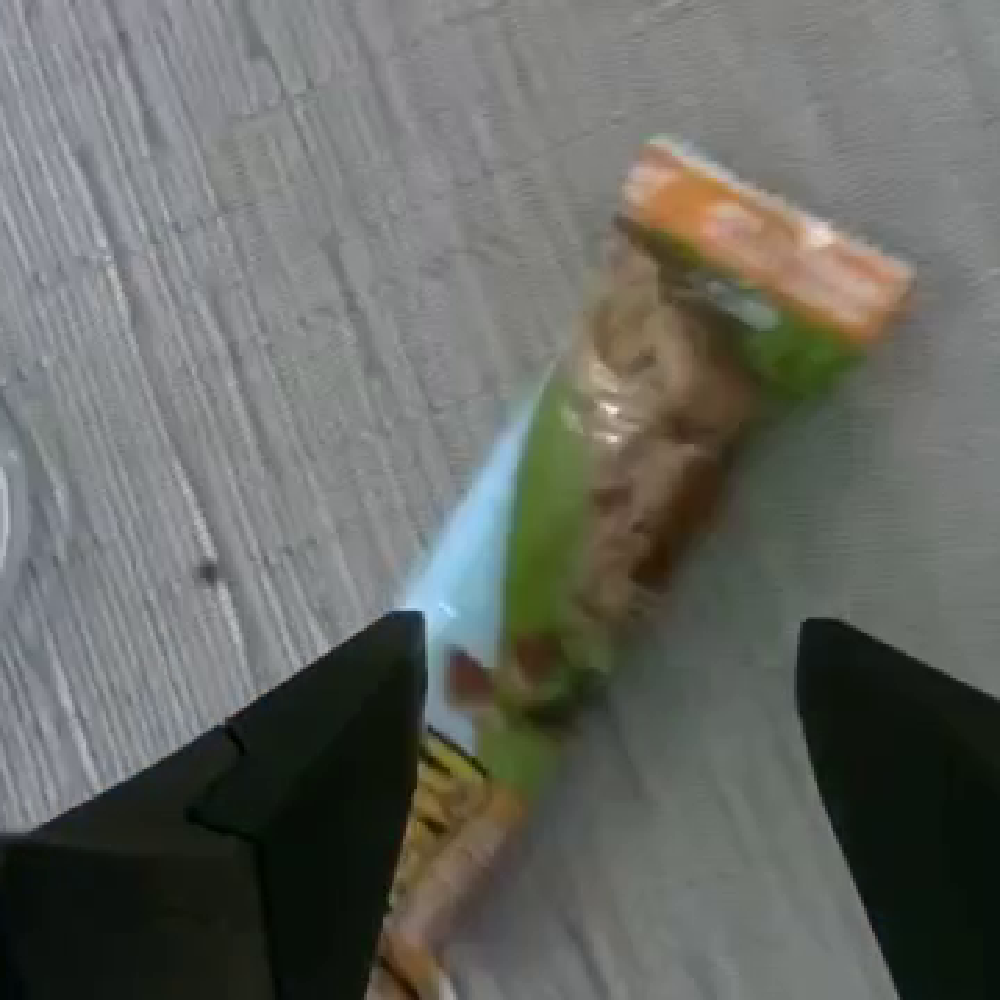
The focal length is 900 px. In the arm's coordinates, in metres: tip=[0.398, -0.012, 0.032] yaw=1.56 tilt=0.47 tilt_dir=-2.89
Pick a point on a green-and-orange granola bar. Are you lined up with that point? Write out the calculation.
Green-and-orange granola bar: pixel (656, 473)
Where the gripper would land: (633, 658)
Gap right in the image ≈ 0.004 m
Gap up in the image ≈ 0.025 m
Image right, in the arm's axes = (cos(yaw), sin(yaw)) = (cos(1.56), sin(1.56)) = (0.011, 1.000)
Image up, in the arm's axes = (-sin(yaw), cos(yaw)) = (-1.000, 0.011)
Move = gap right × image right + gap up × image up = 0.004 × (0.011, 1.000) + 0.025 × (-1.000, 0.011) = (-0.025, 0.004) m
New position = tip + move = (0.398, -0.012) + (-0.025, 0.004) = (0.373, -0.008) m
Length of the move = √((-0.025)² + 0.004²) = 0.025 m
Lined up (within 0.02 m)? 0.025 ≥ 0.02, so no
